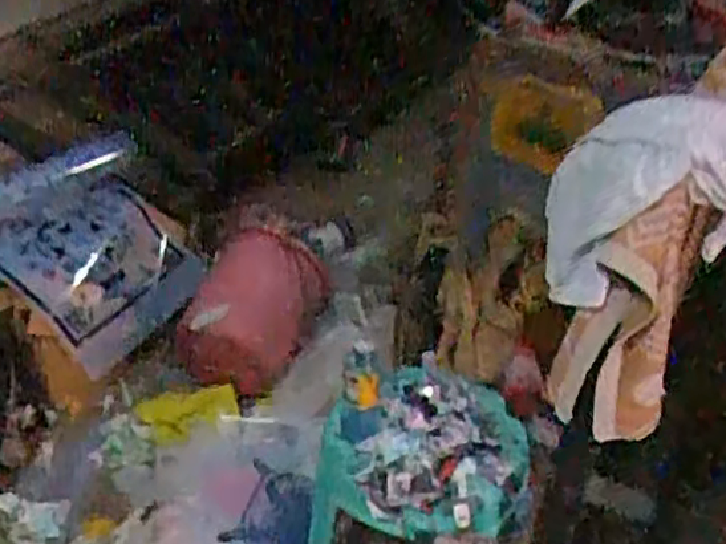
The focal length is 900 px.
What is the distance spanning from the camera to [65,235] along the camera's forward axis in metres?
1.90

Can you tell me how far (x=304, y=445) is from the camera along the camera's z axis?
1754 mm

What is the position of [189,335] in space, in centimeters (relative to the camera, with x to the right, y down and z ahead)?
(-38.0, 13.8, 196.0)

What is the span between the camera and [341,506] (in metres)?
1.34

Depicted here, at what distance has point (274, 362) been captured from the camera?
2.15 metres

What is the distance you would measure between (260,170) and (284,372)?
0.51 metres

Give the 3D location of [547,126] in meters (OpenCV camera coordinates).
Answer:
(0.415, -0.328, 2.050)

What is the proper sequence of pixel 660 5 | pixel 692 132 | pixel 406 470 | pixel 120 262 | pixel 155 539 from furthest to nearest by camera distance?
pixel 660 5, pixel 120 262, pixel 155 539, pixel 406 470, pixel 692 132

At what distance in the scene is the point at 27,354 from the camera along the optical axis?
1.81m

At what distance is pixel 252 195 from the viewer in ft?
7.76

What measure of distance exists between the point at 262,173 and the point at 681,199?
151.3 cm

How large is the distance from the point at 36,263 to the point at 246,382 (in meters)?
0.57

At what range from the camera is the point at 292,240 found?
2.08m

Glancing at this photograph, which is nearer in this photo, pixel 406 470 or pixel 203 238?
pixel 406 470

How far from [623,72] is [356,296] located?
2.654 ft

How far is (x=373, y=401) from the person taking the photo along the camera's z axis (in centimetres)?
133.1

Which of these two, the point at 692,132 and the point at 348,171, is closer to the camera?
the point at 692,132

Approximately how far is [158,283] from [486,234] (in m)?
0.83

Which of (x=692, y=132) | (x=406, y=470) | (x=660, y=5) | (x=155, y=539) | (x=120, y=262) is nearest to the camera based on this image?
(x=692, y=132)

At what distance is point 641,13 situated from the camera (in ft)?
6.88

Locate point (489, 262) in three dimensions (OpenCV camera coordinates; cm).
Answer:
(20.7, -1.6, 149.3)

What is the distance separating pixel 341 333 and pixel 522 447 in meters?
0.92
